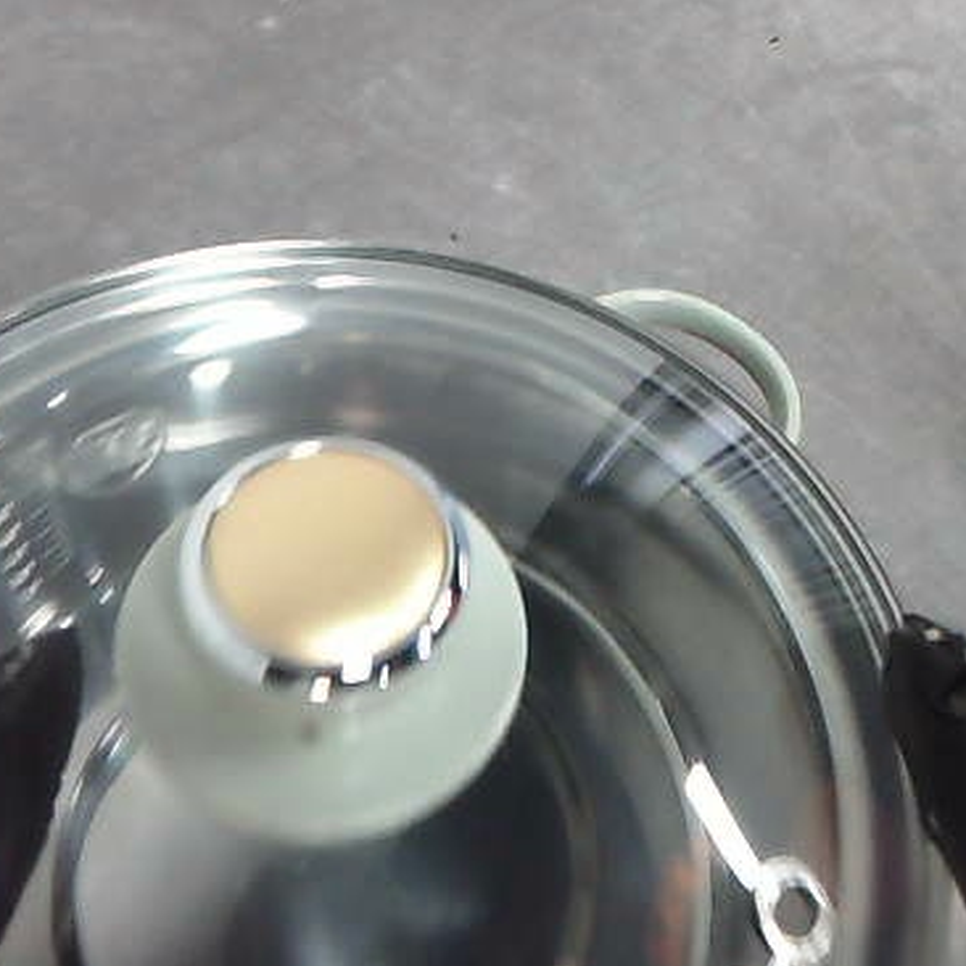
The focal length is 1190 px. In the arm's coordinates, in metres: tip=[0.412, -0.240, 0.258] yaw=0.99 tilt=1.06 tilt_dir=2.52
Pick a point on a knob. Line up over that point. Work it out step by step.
Knob: pixel (323, 666)
Going straight down, the gripper lands: below the picture
Gap right in the picture ≈ -0.023 m
Gap up in the picture ≈ 0.027 m
Picture right, in the arm's axes = (cos(yaw), sin(yaw)) = (cos(0.99), sin(0.99)) = (0.549, 0.836)
Picture up, in the arm's axes = (-sin(yaw), cos(yaw)) = (-0.836, 0.549)
Move = gap right · picture right + gap up · picture up = -0.023 · (0.549, 0.836) + 0.027 · (-0.836, 0.549) = (-0.035, -0.004) m
Goal = tip + move = (0.412, -0.240) + (-0.035, -0.004) = (0.377, -0.244) m
Length of the move = √((-0.035)² + (-0.004)²) = 0.035 m
Lined up before moving (within 0.02 m)? 0.035 ≥ 0.02, so no
